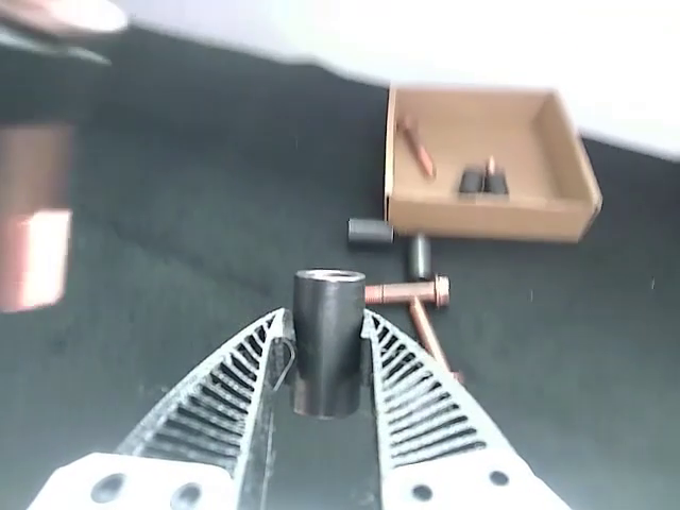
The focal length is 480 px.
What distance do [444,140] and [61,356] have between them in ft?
1.18

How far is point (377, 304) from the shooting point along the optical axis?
1.134ft

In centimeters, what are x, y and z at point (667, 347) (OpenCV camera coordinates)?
(21.7, 6.5, 31.4)

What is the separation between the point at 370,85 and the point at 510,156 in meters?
0.18

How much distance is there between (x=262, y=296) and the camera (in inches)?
14.22

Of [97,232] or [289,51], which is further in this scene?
[289,51]

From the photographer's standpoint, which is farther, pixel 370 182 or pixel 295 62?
pixel 295 62

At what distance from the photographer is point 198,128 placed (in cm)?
47.9

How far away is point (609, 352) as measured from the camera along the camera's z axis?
1.033ft

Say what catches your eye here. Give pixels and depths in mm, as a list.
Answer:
- upright black sleeve [328, 351]: 124 mm

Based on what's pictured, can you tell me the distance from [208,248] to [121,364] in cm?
11.4

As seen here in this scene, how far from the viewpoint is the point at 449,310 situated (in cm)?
34.3

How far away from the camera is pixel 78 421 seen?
0.29 meters

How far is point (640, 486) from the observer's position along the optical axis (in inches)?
10.33

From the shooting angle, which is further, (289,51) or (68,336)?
(289,51)

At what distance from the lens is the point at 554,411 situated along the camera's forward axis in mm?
292

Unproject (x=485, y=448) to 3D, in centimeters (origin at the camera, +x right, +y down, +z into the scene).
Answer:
(2.6, 3.5, 8.3)

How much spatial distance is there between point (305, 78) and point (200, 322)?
312 millimetres
